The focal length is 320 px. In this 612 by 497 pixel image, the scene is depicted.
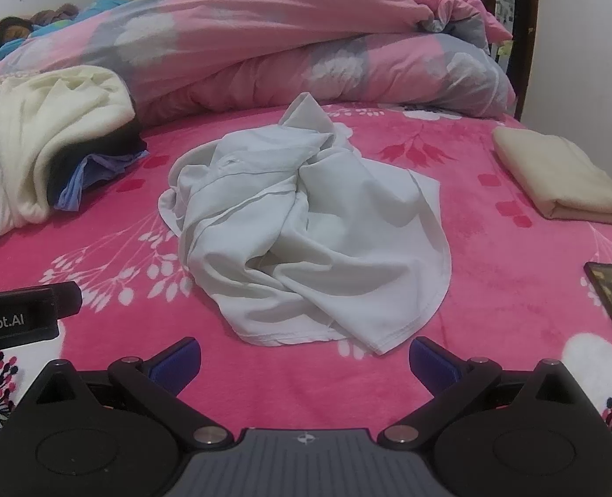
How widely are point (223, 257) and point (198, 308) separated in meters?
0.061

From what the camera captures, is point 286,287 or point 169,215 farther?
point 169,215

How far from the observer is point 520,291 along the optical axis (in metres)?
0.272

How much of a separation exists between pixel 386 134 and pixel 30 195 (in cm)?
61.8

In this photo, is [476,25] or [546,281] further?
[476,25]

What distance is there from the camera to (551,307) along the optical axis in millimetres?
253

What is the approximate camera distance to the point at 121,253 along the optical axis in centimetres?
32.6

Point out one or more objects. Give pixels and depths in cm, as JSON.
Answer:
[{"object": "crumpled white shirt", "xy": [304, 242], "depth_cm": 24.8}]

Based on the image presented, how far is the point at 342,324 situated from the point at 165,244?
8.33 inches

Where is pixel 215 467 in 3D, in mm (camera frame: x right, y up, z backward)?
(-16, -39, -48)

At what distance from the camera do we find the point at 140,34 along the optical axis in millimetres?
481

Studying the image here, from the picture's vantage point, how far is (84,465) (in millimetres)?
40

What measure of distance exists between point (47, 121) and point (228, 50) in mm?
374

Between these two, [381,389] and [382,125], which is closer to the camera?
[381,389]

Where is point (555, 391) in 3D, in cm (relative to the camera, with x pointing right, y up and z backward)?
(7.4, -4.1, -7.0)

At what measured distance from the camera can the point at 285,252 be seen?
256mm

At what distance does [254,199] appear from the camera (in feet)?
0.884

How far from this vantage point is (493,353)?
220mm
